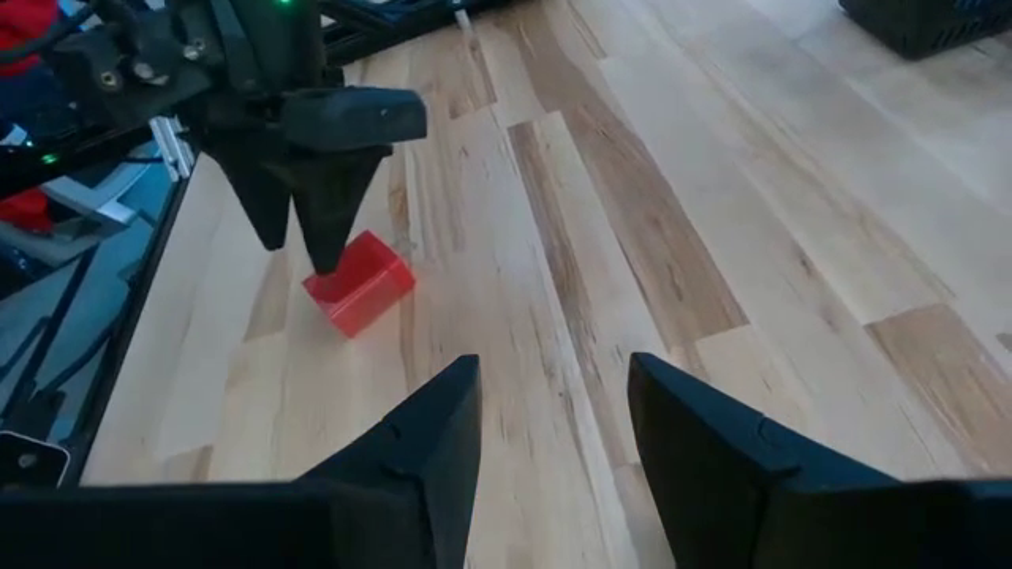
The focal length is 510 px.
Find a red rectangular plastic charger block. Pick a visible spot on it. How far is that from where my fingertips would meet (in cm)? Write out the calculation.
Where the fingertips would meet: at (565, 370), depth ≈ 10.9 cm
Red rectangular plastic charger block: at (370, 282), depth ≈ 31.0 cm
Ahead = object depth - fingertip depth = 31.0 - 10.9 = 20.1 cm
Right of the fingertips ≈ -9.9 cm
Down from the fingertips ≈ -2.0 cm
Straight-line distance = √(ahead² + right² + down²) = √(20.1² + (-9.9)² + (-2.0)²) = 22.5 cm
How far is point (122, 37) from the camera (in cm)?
20.5
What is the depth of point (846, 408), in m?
0.218
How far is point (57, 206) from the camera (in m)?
1.295
